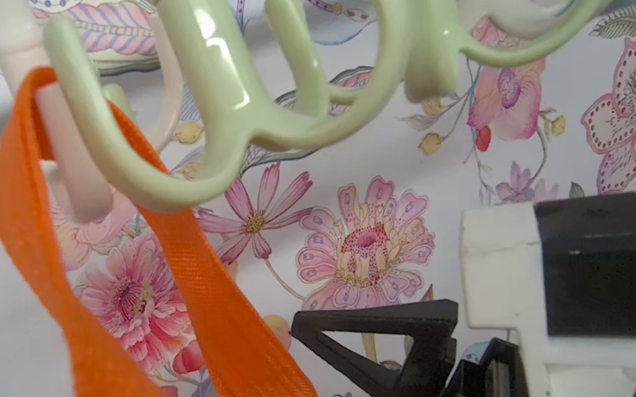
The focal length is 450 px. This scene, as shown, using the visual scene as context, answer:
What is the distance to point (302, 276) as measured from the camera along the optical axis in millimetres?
408

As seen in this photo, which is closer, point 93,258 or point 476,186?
point 93,258

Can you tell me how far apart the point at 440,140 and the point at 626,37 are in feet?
0.764

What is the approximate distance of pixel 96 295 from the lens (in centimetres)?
30.4

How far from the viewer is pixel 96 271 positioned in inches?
11.96

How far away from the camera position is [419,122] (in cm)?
45.4

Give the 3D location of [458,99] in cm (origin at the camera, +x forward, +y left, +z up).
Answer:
(47.4, -11.8, 8.0)

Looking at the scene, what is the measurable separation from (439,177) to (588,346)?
309 millimetres

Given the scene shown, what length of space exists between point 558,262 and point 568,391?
0.140 feet

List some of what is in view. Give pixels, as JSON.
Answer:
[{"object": "white hook", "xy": [75, 172]}]

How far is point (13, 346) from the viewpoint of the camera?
275 millimetres

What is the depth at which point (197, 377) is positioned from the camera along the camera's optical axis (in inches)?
14.17

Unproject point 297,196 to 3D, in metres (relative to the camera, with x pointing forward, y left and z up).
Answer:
(0.394, 0.020, 0.001)

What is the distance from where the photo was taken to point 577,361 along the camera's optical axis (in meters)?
0.176

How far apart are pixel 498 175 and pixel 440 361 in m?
0.320

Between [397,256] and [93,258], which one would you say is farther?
[397,256]

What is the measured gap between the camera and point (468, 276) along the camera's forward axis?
175 millimetres

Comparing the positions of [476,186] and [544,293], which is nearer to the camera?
[544,293]
